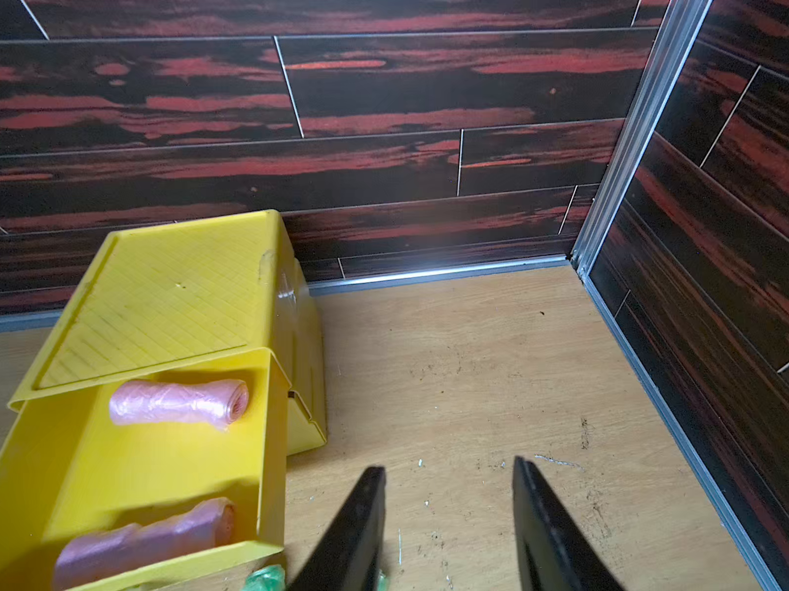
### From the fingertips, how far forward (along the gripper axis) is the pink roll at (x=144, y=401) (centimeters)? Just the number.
15.4

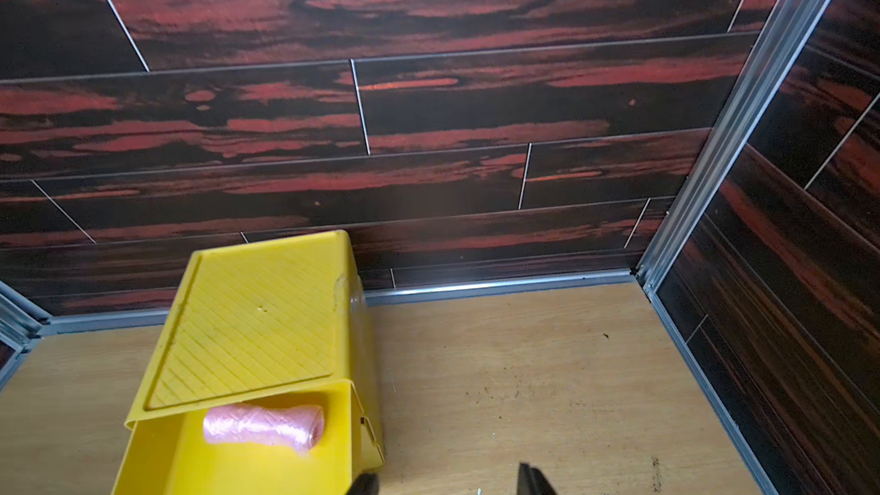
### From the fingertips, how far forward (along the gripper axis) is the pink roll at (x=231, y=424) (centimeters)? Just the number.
17.3

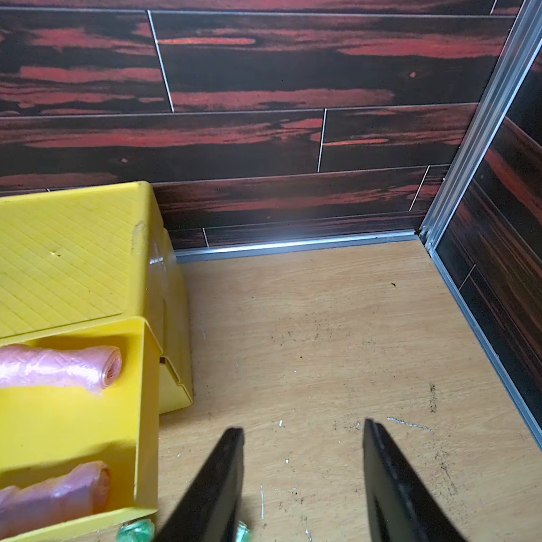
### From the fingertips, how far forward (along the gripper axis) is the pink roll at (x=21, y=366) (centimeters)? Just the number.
14.4

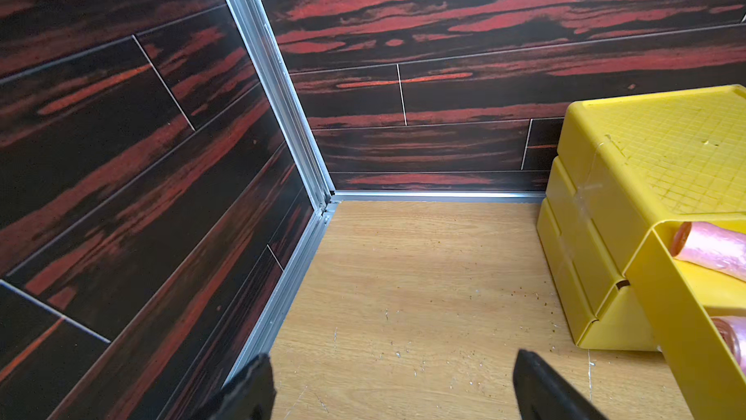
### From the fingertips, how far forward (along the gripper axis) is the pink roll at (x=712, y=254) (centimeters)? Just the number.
12.6

